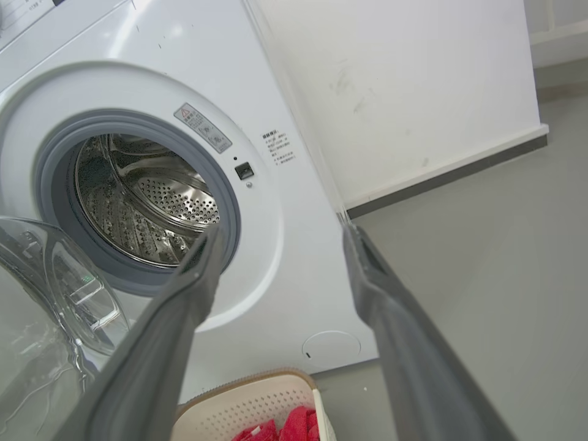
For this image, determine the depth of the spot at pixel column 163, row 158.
~81.2 cm.

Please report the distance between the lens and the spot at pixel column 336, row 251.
~49.1 cm.

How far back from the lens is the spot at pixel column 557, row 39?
~108.2 cm.

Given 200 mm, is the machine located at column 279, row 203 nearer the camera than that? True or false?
False.

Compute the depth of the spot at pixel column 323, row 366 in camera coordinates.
~63.7 cm.

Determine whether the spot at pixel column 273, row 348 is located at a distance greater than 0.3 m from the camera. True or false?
True.

